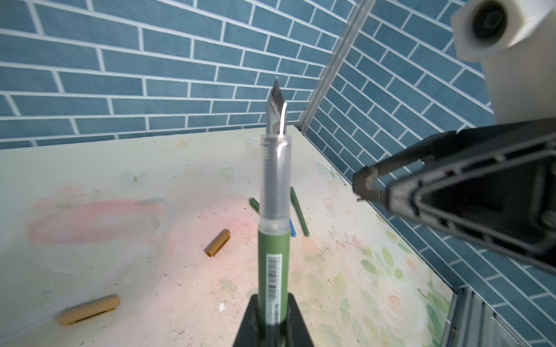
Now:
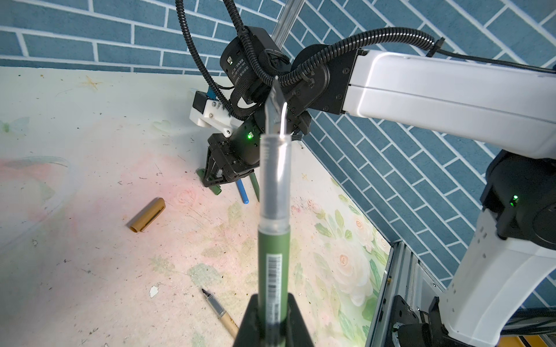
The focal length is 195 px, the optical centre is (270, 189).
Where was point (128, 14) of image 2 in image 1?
[210, 95]
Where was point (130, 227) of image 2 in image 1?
[206, 252]
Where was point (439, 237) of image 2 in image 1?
[517, 286]
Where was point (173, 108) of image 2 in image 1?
[235, 157]
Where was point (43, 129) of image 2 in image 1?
[155, 178]
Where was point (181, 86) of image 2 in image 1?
[240, 138]
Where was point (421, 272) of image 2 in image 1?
[499, 328]
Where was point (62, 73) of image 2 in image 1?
[166, 138]
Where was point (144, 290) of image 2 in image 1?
[215, 305]
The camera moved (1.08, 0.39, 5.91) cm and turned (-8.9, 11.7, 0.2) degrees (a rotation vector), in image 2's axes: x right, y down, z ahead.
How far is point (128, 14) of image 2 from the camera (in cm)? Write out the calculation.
In image 1: (210, 95)
Lens distortion: small, but non-square pixels can throw off triangulation
Depth ≈ 35.5 cm
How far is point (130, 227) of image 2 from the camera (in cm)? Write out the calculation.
In image 1: (206, 252)
Lens distortion: small
Without the rotation = (206, 252) rotated by (8.9, -11.7, -0.2) degrees = (162, 224)
Parallax in x = 162 − 130 = 32 px
Pixels from centre = 162 − 270 = -108 px
Depth = (focal length × move right − pixels from centre × move ahead) ÷ parallax = (195 × 1.08 − (-108) × 5.91) ÷ 32 = (210.6 − (-638.28)) ÷ 32 = 848.88 ÷ 32 = 26.5 cm
